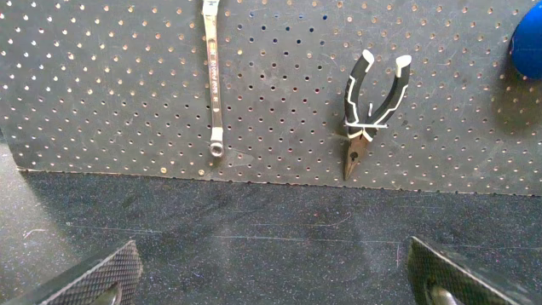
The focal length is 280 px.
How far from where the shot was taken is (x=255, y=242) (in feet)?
0.95

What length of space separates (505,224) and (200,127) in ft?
1.27

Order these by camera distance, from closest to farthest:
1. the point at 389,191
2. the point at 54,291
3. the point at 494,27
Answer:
1. the point at 54,291
2. the point at 494,27
3. the point at 389,191

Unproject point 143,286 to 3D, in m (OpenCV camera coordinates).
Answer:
(-0.113, 0.119, 0.241)

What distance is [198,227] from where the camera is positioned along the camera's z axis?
0.30 m

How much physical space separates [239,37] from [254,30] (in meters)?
0.02

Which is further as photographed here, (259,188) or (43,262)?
(259,188)

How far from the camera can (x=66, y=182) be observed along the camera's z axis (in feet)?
1.18

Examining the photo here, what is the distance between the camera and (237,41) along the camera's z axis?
300 mm

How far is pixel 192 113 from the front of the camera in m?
0.34

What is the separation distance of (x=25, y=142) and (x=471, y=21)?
1.826 ft

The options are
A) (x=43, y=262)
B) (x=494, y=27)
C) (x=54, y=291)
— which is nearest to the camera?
(x=54, y=291)

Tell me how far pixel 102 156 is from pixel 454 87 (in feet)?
1.47

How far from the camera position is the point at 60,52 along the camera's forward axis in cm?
30.9

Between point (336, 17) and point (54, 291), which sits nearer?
point (54, 291)

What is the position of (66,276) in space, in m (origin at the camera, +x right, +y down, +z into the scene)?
(-0.054, 0.033, 0.071)

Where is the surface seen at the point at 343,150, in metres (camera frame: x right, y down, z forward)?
(0.093, -0.003, 0.356)

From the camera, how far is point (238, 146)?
355 millimetres

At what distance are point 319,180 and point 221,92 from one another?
0.561ft

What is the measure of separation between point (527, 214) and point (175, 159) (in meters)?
0.45

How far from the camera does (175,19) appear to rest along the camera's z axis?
0.959 ft

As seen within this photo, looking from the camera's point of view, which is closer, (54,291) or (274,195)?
(54,291)

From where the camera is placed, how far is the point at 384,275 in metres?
0.26
